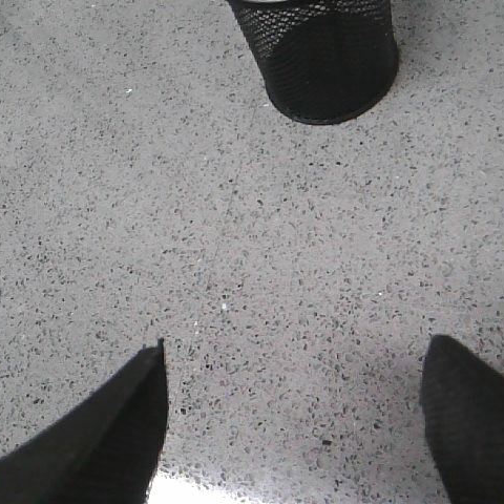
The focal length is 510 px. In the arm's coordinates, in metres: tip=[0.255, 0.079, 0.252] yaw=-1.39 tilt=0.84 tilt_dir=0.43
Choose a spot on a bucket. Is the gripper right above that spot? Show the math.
Bucket: at (318, 58)
Going straight down, the gripper lands at: (378, 431)
Gap right in the picture ≈ -0.005 m
Gap up in the picture ≈ 0.174 m
Picture right, in the arm's axes = (cos(yaw), sin(yaw)) = (cos(-1.39), sin(-1.39)) = (0.180, -0.984)
Picture up, in the arm's axes = (-sin(yaw), cos(yaw)) = (0.984, 0.180)
Move = gap right · picture right + gap up · picture up = -0.005 · (0.180, -0.984) + 0.174 · (0.984, 0.180) = (0.170, 0.036) m
Goal = tip + move = (0.255, 0.079) + (0.170, 0.036) = (0.425, 0.115) m
Length of the move = √(0.170² + 0.036²) = 0.174 m
Lined up (within 0.02 m)? 0.174 ≥ 0.02, so no
